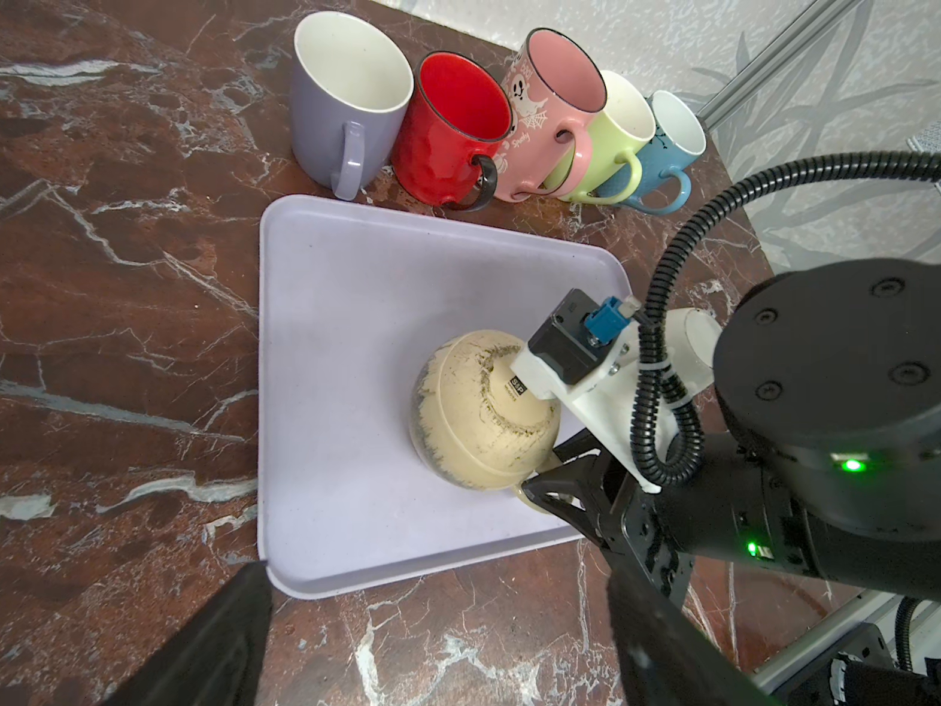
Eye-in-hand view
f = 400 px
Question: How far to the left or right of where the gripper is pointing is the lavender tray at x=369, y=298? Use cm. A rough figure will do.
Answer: left: 6

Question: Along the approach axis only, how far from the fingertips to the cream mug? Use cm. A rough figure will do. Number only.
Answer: 14

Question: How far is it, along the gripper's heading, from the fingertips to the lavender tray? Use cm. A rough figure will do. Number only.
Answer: 25

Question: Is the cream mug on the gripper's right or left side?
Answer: right

